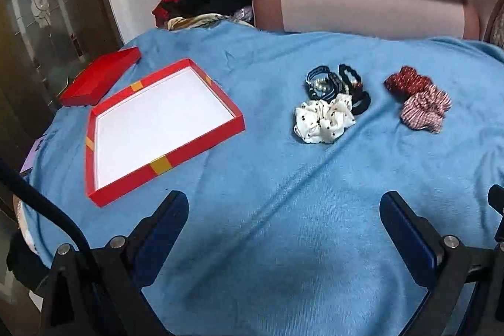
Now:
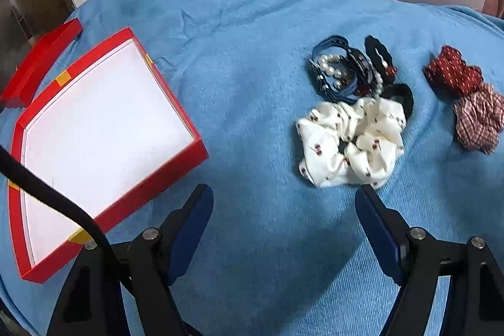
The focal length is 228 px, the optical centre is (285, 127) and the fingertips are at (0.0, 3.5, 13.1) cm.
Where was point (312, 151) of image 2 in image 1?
[300, 118]
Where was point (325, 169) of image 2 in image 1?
[306, 127]
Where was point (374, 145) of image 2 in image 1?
[332, 114]
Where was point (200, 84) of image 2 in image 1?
[239, 94]
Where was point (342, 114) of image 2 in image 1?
[319, 104]
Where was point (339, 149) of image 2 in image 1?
[317, 121]
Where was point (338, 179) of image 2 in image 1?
[316, 138]
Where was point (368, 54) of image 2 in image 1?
[340, 74]
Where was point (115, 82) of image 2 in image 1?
[181, 91]
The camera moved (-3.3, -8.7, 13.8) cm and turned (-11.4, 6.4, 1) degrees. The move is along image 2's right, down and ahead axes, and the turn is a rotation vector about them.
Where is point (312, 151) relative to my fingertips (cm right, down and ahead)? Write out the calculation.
Same point in image 1: (300, 118)
Lens distortion: small
Without the rotation = (300, 118) rotated by (11.4, -6.4, -1) degrees = (274, 72)
Parallax in y = 72 - 151 = -79 px
Pixels from centre = 72 - 127 = -55 px
Depth = (focal length × move down - pixels from centre × move ahead) / parallax = (228 × (-8.7) - (-55) × 13.8) / (-79) = (-1983.6 - (-759)) / (-79) = -1224.6 / (-79) = 15.5 cm
Right of the camera = (x - centre x) × depth / focal length = (312 - 285) × 15.5 / 228 = 1.8 cm
Down from the camera = (y - centre y) × depth / focal length = (151 - 127) × 15.5 / 228 = 1.6 cm
From the fingertips = (right, down, depth) - fingertips = (1.8, 1.6, 15.5) - (0.0, 3.5, 13.1) = (1.8, -1.9, 2.4) cm
Between the fingers? no
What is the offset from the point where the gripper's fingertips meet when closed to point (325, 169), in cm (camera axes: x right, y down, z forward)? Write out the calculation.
Same point in image 1: (306, 127)
Lens distortion: small
Without the rotation = (306, 127) rotated by (11.4, -6.4, -1) degrees = (280, 81)
Parallax in y = 81 - 169 = -88 px
Pixels from centre = 81 - 127 = -46 px
Depth = (focal length × move down - pixels from centre × move ahead) / parallax = (228 × (-8.7) - (-46) × 13.8) / (-88) = (-1983.6 - (-634.8)) / (-88) = -1348.8 / (-88) = 15.3 cm
Right of the camera ≈ 2.8 cm
Down from the camera ≈ 2.9 cm
From the fingertips = (right, down, depth) - fingertips = (2.8, 2.9, 15.3) - (0.0, 3.5, 13.1) = (2.8, -0.6, 2.2) cm
Between the fingers? no
